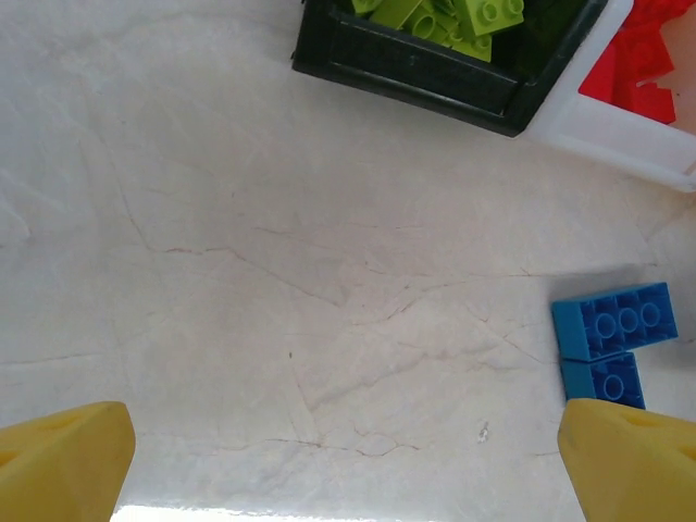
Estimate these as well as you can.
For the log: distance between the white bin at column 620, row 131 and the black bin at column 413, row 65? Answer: Approximately 11.6 centimeters.
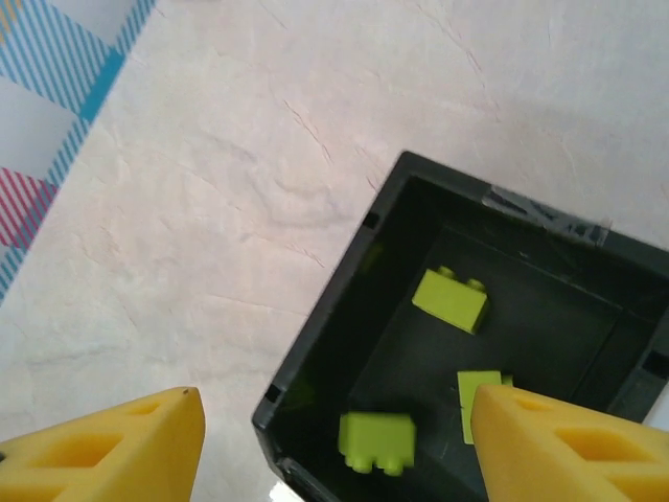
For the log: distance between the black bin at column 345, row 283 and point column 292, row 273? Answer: Approximately 11.1 centimeters.
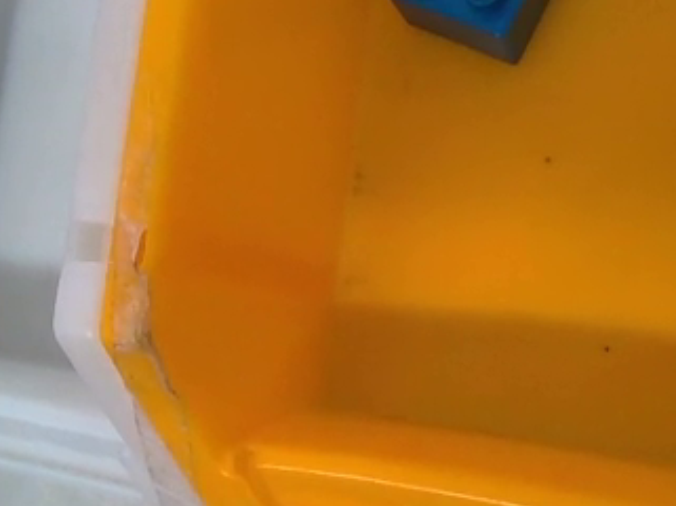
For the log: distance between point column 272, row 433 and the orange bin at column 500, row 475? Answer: Approximately 4.9 centimeters.
